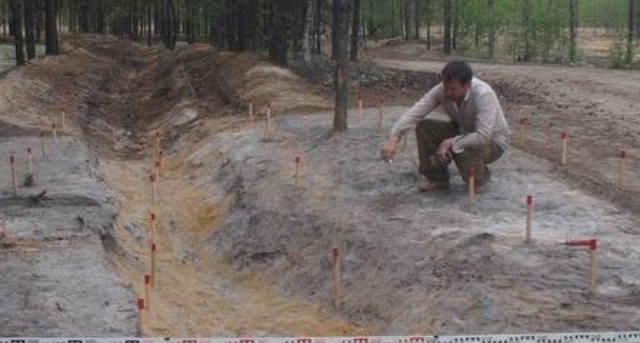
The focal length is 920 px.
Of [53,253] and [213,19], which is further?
[213,19]

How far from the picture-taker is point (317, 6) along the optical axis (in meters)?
35.8

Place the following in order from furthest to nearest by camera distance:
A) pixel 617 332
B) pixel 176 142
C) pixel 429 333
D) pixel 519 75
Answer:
pixel 519 75, pixel 176 142, pixel 429 333, pixel 617 332

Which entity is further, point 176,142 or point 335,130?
point 176,142

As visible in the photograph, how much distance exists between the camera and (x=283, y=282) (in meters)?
10.9

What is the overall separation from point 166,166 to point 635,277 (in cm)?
1237

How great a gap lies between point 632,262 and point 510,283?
121 cm

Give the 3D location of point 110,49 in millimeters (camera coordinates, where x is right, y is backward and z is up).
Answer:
(-11609, -50613, 6805)

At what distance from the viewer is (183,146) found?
20723 millimetres

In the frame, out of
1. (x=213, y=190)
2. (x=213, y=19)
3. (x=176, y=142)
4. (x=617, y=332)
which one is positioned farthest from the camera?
(x=213, y=19)

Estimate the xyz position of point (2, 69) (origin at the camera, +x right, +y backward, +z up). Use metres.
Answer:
(-13.59, -38.46, 4.42)

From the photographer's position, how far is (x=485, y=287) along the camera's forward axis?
8490mm

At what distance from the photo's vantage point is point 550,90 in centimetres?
2882

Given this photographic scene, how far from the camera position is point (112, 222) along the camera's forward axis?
1208cm

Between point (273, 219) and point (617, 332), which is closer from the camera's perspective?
point (617, 332)

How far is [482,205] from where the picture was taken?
11.4 m

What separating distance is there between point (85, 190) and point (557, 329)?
8.07 metres

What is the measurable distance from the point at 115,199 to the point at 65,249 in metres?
4.13

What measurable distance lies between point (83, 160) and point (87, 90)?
15280 millimetres

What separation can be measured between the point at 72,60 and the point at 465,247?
100ft

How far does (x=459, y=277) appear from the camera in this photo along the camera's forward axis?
890cm

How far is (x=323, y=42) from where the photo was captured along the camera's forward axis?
61996mm

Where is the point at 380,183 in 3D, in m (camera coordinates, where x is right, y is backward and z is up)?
(0.82, -13.00, -0.17)
